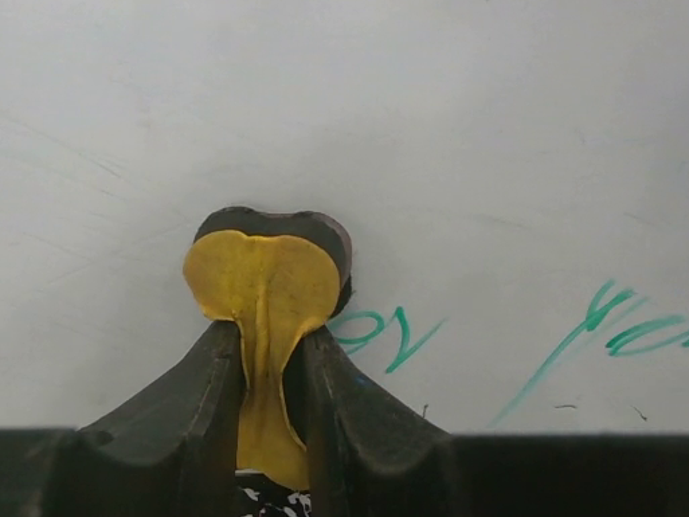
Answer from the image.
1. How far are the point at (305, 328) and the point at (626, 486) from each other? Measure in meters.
They're about 0.095 m apart.
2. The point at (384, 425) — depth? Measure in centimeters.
Looks like 8.2 cm.
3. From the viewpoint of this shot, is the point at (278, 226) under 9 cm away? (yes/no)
no
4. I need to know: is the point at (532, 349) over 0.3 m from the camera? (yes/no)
no
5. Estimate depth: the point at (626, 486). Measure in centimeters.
Close to 3.3 cm.
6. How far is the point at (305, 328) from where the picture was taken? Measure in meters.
Maybe 0.125 m.
